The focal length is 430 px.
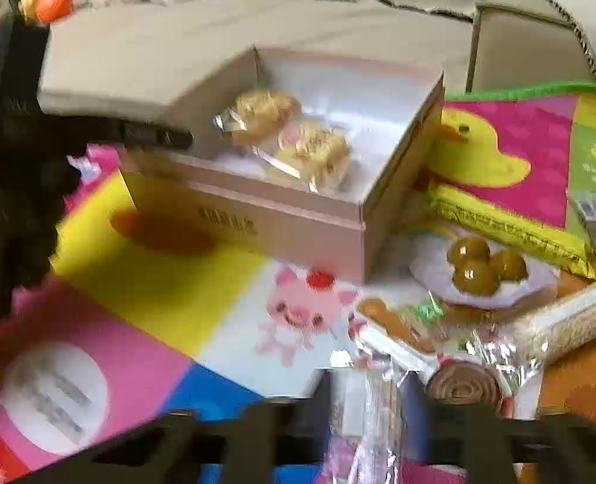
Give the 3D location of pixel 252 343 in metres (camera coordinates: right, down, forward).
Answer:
(-0.029, 0.061, 0.262)

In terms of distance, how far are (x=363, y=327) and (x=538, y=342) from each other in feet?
0.344

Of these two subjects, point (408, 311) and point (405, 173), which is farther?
point (405, 173)

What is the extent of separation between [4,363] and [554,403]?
1.199 feet

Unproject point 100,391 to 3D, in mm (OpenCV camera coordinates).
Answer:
(-127, 89, 243)

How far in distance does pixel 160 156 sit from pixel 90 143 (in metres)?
0.060

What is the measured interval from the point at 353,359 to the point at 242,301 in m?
0.084

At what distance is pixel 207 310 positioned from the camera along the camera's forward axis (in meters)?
0.283

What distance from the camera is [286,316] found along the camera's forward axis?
27.4 cm

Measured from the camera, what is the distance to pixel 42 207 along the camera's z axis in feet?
0.792

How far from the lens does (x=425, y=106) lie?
0.322 m

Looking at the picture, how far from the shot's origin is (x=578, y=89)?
15.20 inches

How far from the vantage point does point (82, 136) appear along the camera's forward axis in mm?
235

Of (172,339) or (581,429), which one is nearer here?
(581,429)

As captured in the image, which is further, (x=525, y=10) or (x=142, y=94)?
(x=142, y=94)

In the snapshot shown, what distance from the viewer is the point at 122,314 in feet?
0.937

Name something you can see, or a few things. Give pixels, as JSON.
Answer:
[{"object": "snack packet", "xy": [375, 444]}]

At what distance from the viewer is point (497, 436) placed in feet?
0.232
